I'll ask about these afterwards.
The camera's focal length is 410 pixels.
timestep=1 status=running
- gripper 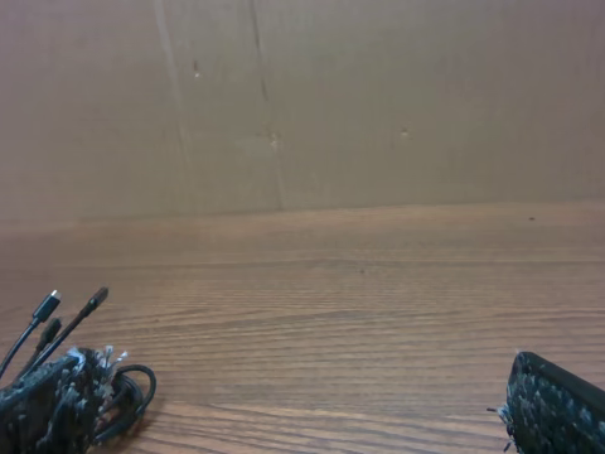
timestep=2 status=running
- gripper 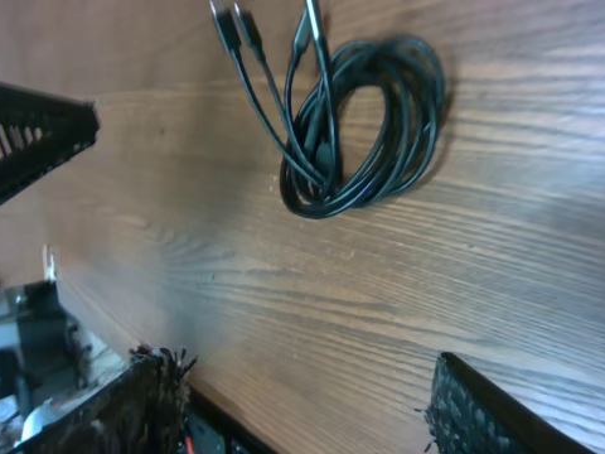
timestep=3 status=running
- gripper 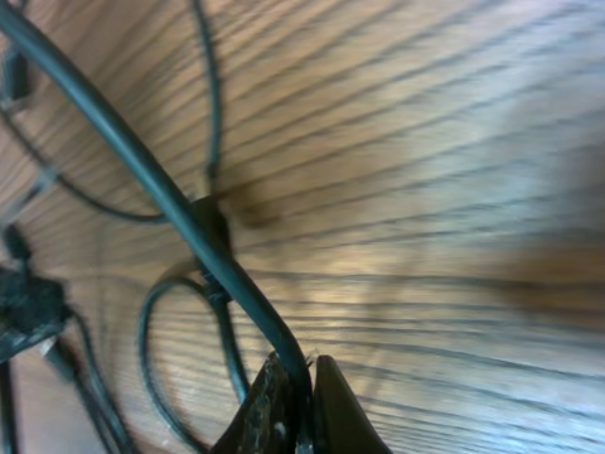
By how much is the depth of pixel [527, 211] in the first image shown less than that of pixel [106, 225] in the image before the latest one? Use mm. 84 mm
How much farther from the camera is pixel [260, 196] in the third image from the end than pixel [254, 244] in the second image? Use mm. 267 mm
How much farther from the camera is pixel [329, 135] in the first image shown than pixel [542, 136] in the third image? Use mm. 505 mm
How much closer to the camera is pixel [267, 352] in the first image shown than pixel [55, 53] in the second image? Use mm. 310 mm
